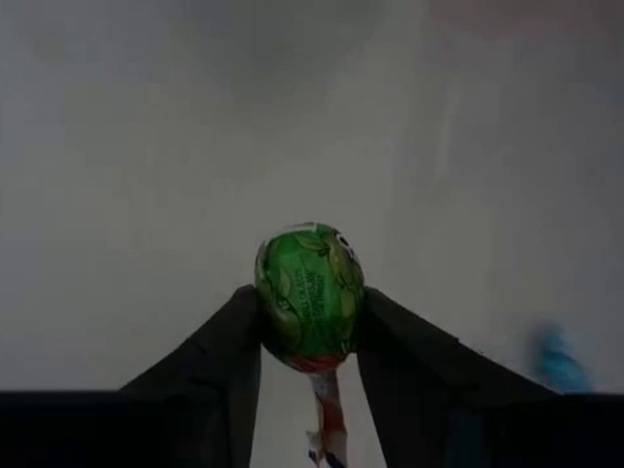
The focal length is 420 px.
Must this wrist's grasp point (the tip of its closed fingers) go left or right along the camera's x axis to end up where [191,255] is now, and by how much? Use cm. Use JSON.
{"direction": "left", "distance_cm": 7.7}

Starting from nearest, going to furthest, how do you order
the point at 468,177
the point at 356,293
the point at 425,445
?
1. the point at 425,445
2. the point at 356,293
3. the point at 468,177

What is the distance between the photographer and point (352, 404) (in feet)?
0.829

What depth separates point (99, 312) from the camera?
9.70 inches

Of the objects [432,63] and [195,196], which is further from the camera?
[432,63]

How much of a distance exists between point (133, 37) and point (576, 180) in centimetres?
33.3

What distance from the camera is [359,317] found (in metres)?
0.100

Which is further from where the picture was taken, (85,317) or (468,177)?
(468,177)

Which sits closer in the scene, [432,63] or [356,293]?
[356,293]

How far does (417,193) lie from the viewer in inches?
11.53

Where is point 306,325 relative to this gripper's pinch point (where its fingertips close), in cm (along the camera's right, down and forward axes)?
(-0.2, 0.1, -1.3)

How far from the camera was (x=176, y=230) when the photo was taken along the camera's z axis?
0.265 m

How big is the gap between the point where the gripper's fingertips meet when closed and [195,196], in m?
0.185

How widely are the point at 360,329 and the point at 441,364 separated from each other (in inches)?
1.28

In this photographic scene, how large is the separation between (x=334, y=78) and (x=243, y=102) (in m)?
0.069

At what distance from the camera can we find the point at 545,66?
33.3 cm

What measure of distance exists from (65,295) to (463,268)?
0.253 meters

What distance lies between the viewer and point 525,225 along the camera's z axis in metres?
0.297

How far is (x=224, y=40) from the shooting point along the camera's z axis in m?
0.304

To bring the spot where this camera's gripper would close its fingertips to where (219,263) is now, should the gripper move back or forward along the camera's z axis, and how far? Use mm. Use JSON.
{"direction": "forward", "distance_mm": 154}

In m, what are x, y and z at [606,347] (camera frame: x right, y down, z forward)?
(0.187, 0.073, 0.283)

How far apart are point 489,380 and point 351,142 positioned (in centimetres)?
24.7

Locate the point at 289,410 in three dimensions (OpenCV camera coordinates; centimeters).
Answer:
(-1.4, 10.4, 24.7)

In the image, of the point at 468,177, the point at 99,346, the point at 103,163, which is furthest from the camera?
the point at 468,177

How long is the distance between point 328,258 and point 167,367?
0.049 metres

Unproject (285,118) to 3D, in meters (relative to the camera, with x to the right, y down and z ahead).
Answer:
(-0.019, -0.080, 0.294)

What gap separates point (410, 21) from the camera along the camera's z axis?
32.8cm
